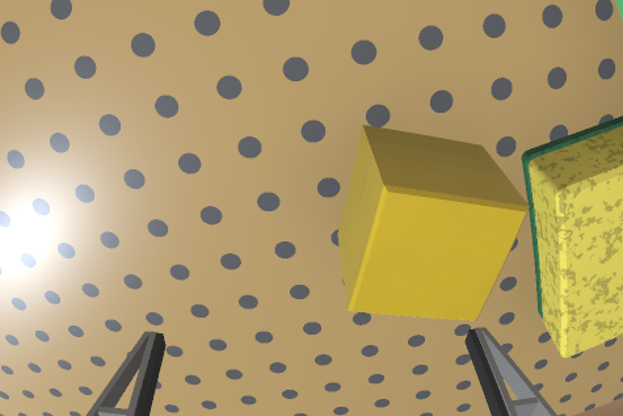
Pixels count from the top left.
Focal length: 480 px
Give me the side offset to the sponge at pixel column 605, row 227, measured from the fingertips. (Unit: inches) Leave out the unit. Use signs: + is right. 4.3
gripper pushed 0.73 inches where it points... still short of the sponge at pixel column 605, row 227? yes
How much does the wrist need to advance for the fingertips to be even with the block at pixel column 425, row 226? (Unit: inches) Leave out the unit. 0.8
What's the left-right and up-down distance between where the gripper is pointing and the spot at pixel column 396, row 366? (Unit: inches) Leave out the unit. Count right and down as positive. (2.0, 3.7)
